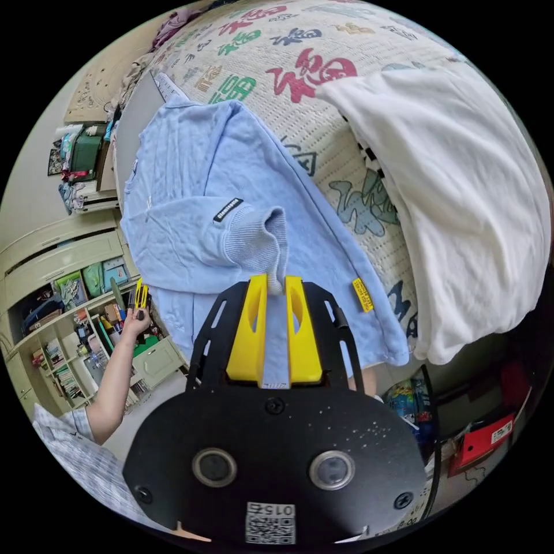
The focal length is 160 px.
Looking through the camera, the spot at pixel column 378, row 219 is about 0.176 m away.
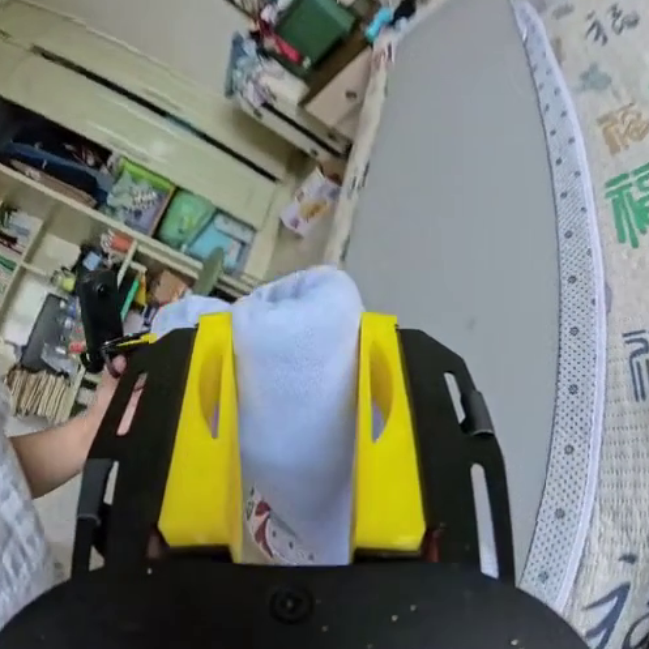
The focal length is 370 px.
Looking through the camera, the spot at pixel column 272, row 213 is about 2.835 m away.
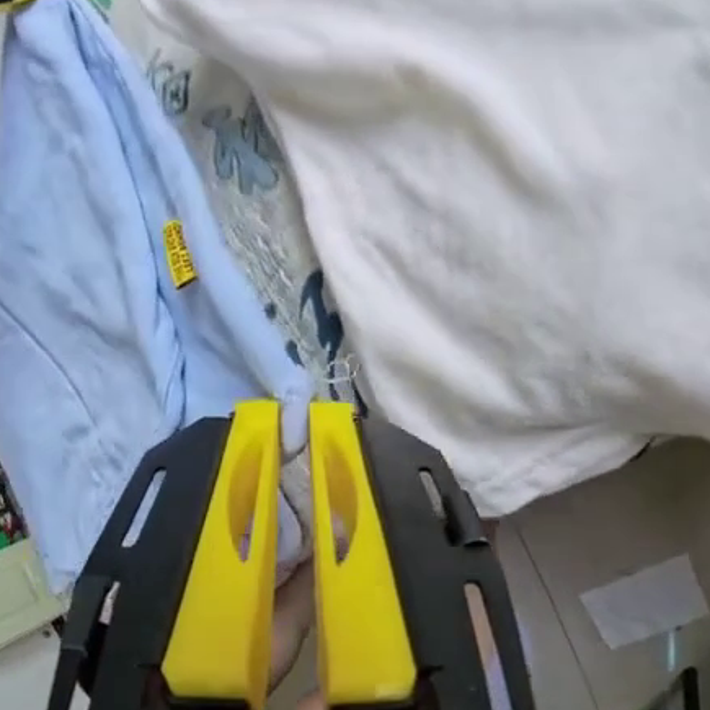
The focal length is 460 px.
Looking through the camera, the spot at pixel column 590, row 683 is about 0.728 m away.
